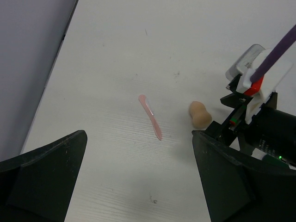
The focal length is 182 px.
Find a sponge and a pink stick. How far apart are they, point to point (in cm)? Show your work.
Sponge: pixel (200, 116), depth ≈ 35.3 cm
Pink stick: pixel (150, 117), depth ≈ 38.4 cm
Offset in the image plane ≈ 9.6 cm
Depth offset = 38.4 − 35.3 = 3.1 cm
Total distance = √(offset in the image plane² + depth offset²) = √(9.6² + 3.1²) = 10.1 cm
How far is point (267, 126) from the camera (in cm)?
21.0
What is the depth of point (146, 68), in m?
0.415
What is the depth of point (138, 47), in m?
0.429
